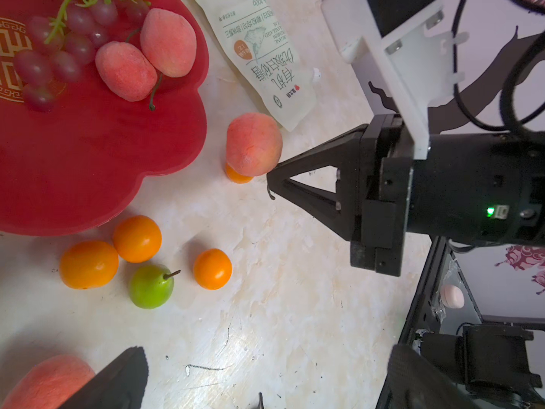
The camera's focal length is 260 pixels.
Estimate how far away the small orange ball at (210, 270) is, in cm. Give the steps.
Physical size ≈ 3.2 cm
Edges: (198, 283), (226, 255)
Size in the image = √((226 − 198)² + (283 − 255)²) = 40 px
Distance from the camera = focal length × physical size / size in the image = 260 × 3.2 / 40 = 20.8 cm
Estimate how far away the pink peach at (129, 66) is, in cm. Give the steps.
Physical size ≈ 3.4 cm
Edges: (107, 85), (144, 55)
Size in the image = √((144 − 107)² + (85 − 55)²) = 48 px
Distance from the camera = focal length × physical size / size in the image = 260 × 3.4 / 48 = 18.4 cm
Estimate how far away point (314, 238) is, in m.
0.34
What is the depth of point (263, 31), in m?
0.34
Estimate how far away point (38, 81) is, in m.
0.16
